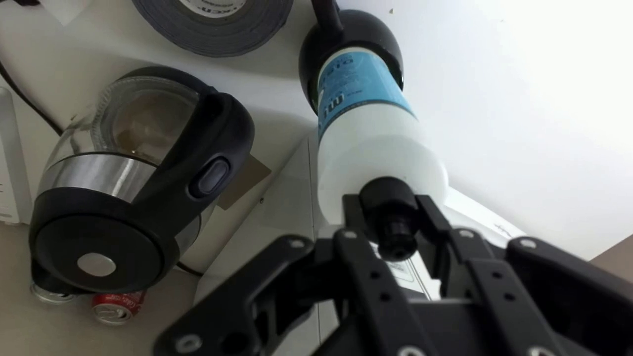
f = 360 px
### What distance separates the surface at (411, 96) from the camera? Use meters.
0.46

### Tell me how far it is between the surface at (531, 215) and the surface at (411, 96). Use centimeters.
33

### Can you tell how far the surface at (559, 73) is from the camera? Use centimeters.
45

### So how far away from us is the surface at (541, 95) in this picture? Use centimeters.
47

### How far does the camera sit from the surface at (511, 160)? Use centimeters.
53

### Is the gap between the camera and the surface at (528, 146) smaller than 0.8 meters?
yes

